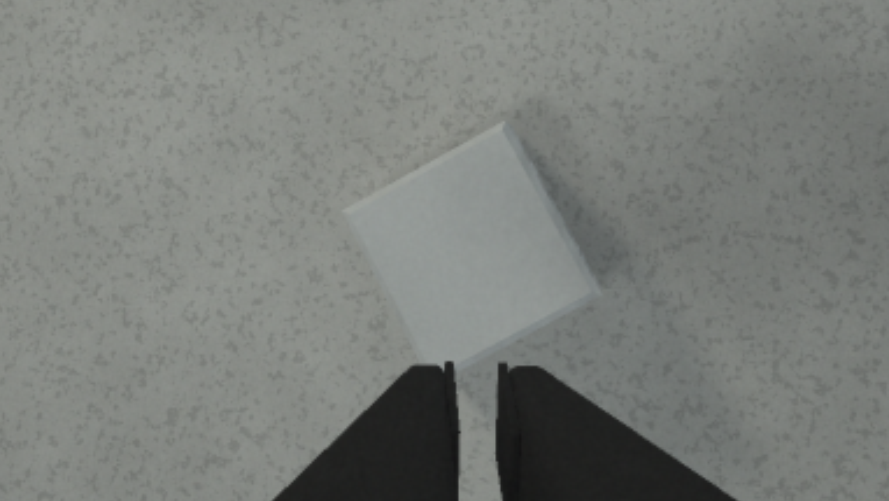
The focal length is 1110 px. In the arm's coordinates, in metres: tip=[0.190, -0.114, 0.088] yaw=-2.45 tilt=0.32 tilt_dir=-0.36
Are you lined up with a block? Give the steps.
Block: at (471, 250)
Where the gripper would land: (512, 338)
Offset right in the image ≈ -0.007 m
Offset up in the image ≈ 0.019 m
Image right, in the arm's axes = (cos(yaw), sin(yaw)) = (cos(-2.45), sin(-2.45)) = (-0.770, -0.638)
Image up, in the arm's axes = (-sin(yaw), cos(yaw)) = (0.638, -0.770)
Move = offset right × image right + offset up × image up = -0.007 × (-0.770, -0.638) + 0.019 × (0.638, -0.770) = (0.018, -0.010) m
Goal = tip + move = (0.190, -0.114) + (0.018, -0.010) = (0.208, -0.124) m
Length of the move = √(0.018² + (-0.010)²) = 0.021 m
Lined up (within 0.02 m)? 0.021 ≥ 0.02, so no
